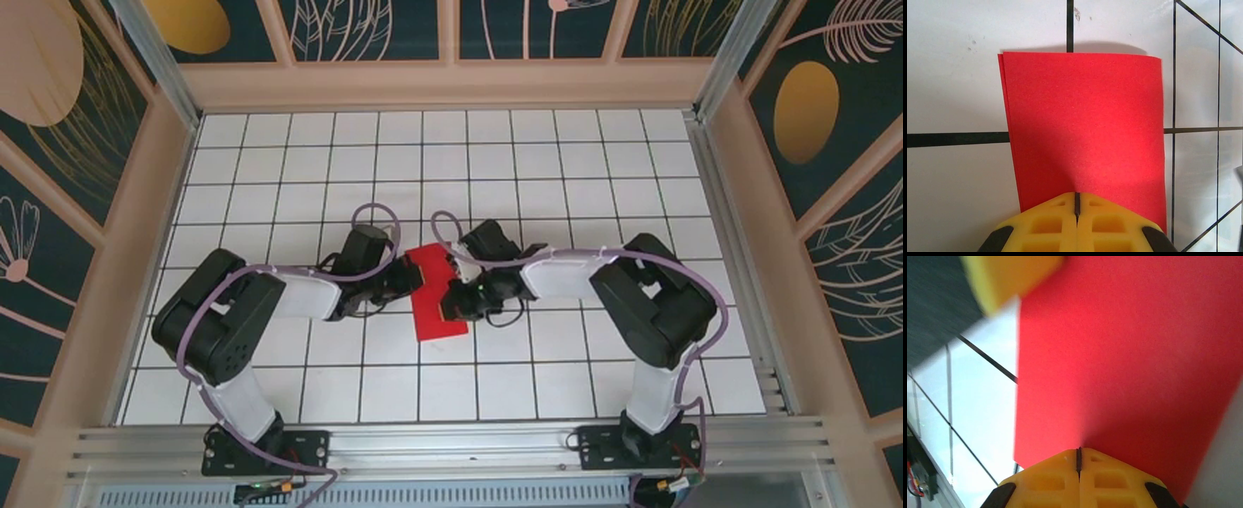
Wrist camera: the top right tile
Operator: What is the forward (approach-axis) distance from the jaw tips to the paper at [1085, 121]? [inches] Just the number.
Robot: 0.6
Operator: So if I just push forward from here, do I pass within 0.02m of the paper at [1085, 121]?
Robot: no
